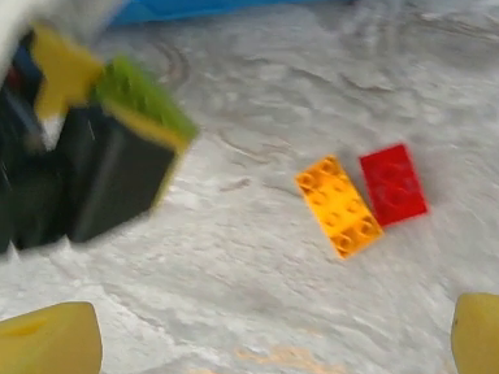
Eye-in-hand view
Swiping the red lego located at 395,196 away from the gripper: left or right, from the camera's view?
right
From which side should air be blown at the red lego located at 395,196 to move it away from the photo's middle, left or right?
left
